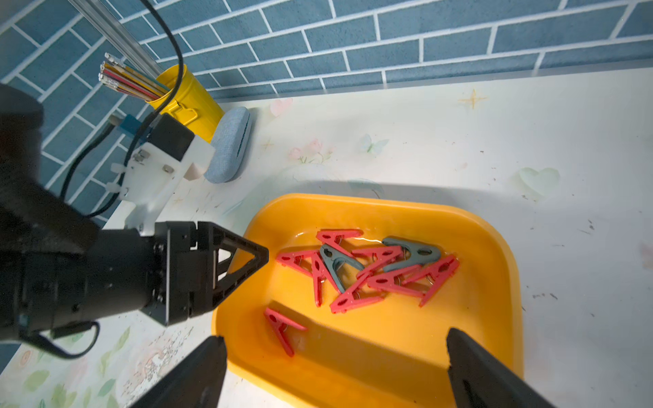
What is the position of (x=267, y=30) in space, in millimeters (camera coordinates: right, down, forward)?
(-111, -301, 409)

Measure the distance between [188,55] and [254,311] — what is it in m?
0.550

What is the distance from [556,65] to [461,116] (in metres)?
0.144

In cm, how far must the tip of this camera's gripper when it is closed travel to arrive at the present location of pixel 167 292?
13.6

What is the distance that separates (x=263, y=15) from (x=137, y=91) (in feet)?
0.772

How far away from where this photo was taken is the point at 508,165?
0.870ft

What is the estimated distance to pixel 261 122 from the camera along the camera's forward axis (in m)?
0.462

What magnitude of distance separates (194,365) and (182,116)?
1.465 feet

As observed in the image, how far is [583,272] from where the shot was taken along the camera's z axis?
0.201 metres

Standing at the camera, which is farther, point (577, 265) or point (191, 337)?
point (191, 337)

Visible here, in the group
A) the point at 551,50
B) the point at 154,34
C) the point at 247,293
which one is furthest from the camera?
the point at 154,34

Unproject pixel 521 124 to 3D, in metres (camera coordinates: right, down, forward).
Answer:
(0.237, -0.101, 0.283)

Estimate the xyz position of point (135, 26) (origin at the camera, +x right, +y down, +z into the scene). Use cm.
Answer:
(-41.2, -36.8, 48.6)

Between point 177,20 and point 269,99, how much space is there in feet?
0.708

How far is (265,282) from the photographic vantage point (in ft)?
0.924

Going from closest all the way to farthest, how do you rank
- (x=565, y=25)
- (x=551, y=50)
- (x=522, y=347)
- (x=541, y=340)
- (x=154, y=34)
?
1. (x=522, y=347)
2. (x=541, y=340)
3. (x=565, y=25)
4. (x=551, y=50)
5. (x=154, y=34)

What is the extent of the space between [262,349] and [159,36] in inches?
24.40

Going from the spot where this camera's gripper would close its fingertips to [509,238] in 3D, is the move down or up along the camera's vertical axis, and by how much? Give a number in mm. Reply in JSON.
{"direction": "up", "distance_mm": 25}

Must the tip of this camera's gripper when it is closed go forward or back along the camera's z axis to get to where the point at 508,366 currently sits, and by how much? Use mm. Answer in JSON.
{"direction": "forward", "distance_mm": 53}

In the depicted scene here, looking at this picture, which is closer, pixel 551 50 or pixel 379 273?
pixel 379 273

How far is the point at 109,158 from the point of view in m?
0.525

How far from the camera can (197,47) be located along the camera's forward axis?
486 mm

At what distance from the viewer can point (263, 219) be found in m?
0.267

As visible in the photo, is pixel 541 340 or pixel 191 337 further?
pixel 191 337

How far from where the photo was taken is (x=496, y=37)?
0.314m

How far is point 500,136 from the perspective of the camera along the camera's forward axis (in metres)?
0.285

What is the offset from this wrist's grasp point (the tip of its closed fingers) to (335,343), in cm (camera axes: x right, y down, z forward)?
(0.5, 7.7, 14.3)
